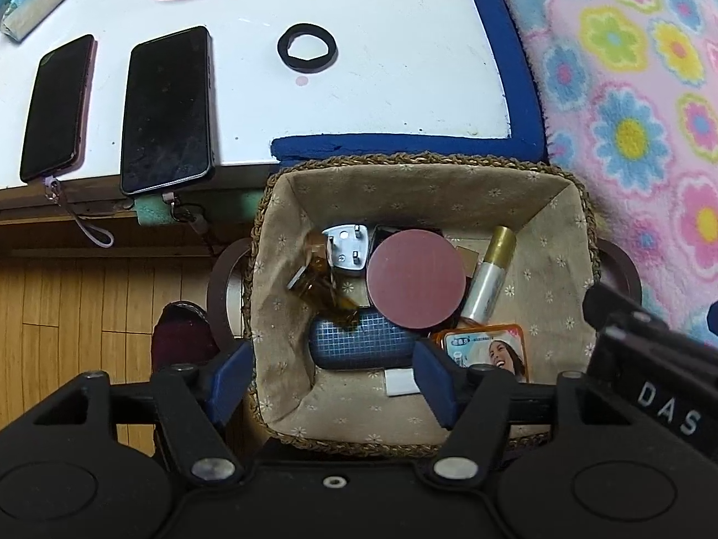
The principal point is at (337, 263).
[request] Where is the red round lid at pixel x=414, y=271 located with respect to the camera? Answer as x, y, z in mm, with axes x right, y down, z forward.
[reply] [56, 14, 295]
